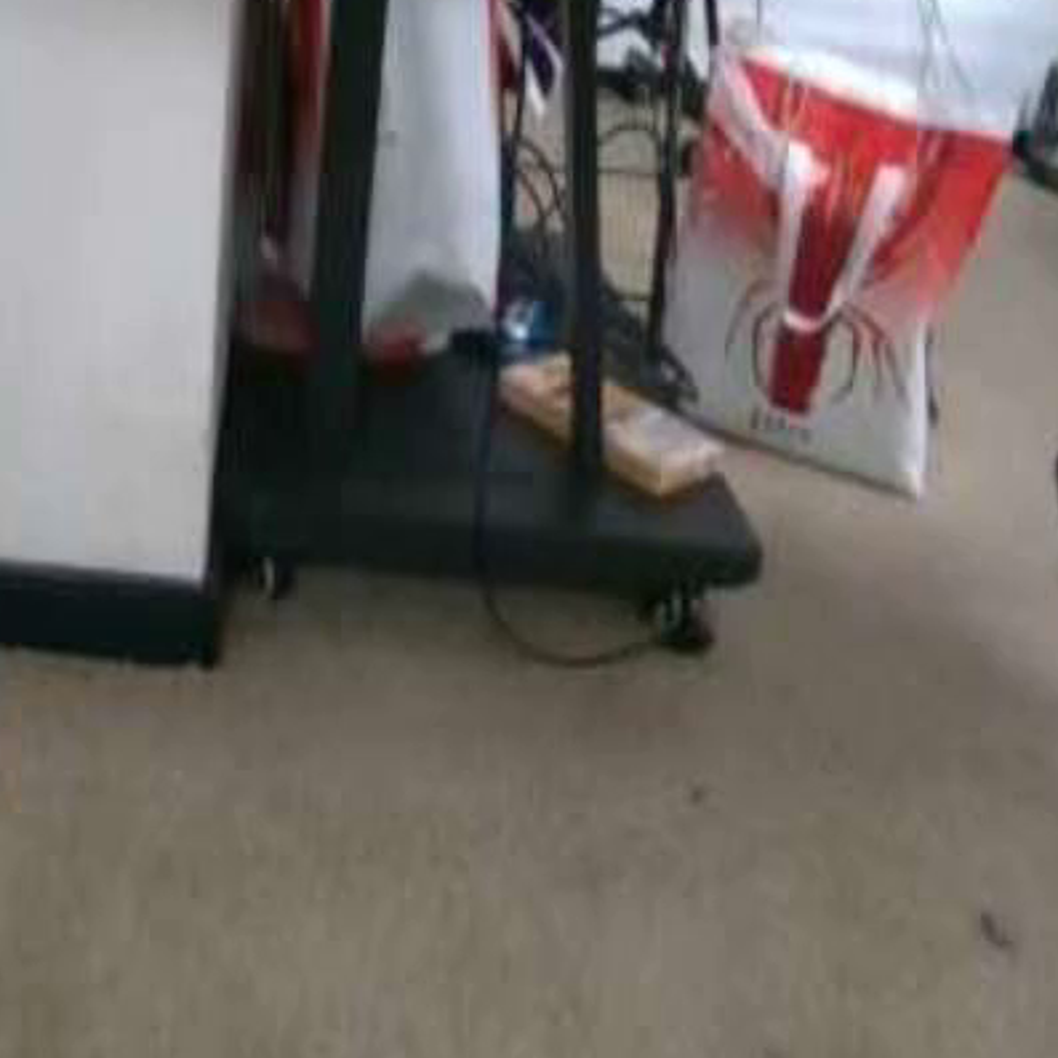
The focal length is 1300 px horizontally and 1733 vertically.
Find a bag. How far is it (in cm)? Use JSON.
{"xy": [846, 190], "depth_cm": 127.2}
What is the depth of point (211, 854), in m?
0.759
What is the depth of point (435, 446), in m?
1.055
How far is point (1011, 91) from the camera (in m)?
2.958
